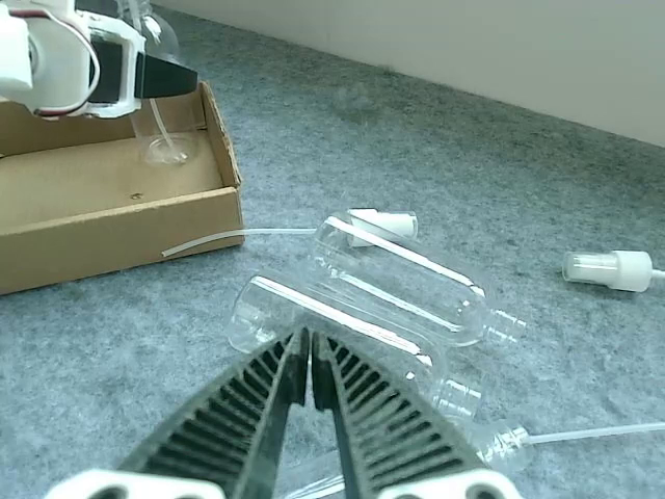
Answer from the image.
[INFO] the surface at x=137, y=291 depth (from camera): 25 cm
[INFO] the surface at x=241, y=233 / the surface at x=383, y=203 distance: 10 cm
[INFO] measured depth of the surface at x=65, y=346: 23 cm
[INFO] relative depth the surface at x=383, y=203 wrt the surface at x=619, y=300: 5 cm
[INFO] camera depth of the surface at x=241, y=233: 27 cm
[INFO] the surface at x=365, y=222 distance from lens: 27 cm
